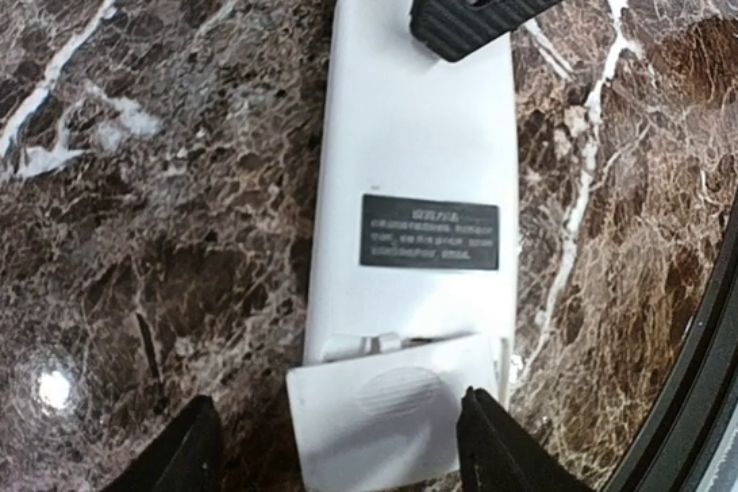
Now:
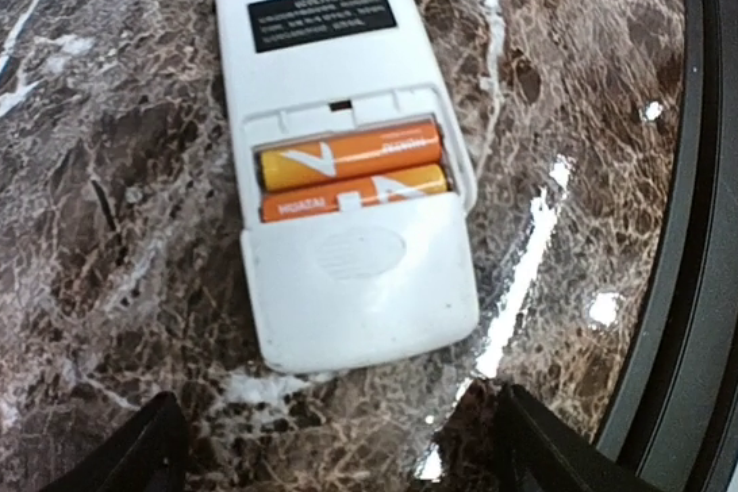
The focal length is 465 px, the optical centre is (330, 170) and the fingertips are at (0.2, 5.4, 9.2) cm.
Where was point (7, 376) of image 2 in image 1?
[13, 473]
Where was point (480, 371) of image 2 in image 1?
out of view
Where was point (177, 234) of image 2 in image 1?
[225, 402]
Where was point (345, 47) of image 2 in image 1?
[445, 282]
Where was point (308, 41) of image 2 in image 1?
[414, 266]
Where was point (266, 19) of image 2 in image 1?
[379, 223]
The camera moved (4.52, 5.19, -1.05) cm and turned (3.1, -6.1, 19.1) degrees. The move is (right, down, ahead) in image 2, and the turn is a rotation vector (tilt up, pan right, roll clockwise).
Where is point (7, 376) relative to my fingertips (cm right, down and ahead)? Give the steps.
In image 1: (13, 473)
Lens distortion: too large to triangulate
Estimated depth ≈ 9.8 cm
Right of the camera ≈ -9.0 cm
Down from the camera ≈ 5.7 cm
From the fingertips = (right, down, depth) - fingertips = (-9.0, 5.7, 9.8) - (0.2, 5.4, 9.2) = (-9.2, 0.3, 0.6) cm
Between the fingers? no
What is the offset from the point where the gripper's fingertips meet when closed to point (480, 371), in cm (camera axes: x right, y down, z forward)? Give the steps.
In image 1: out of view, so can't triangulate
Estimated depth ≈ 10.0 cm
Right of the camera ≈ 3.6 cm
Down from the camera ≈ 4.8 cm
From the fingertips = (right, down, depth) - fingertips = (3.6, 4.8, 10.0) - (0.2, 5.4, 9.2) = (3.4, -0.6, 0.8) cm
Between the fingers? maybe
